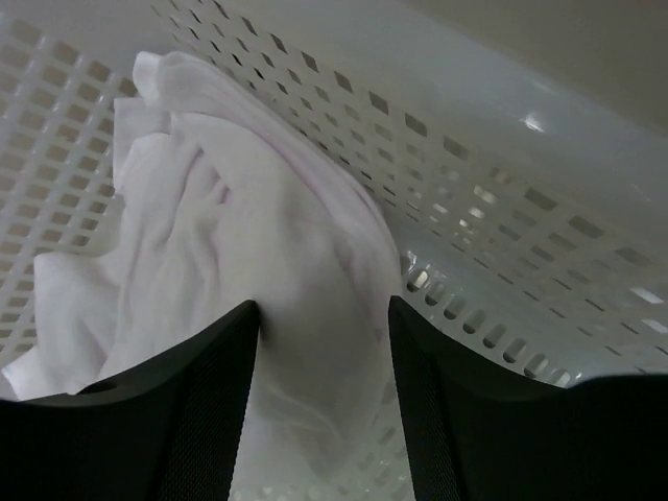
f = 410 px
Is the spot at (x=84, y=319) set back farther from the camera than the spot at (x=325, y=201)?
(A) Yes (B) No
(A)
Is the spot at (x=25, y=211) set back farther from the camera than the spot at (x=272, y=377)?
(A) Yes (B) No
(A)
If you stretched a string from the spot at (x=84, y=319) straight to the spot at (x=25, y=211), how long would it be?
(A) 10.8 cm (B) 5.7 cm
(B)
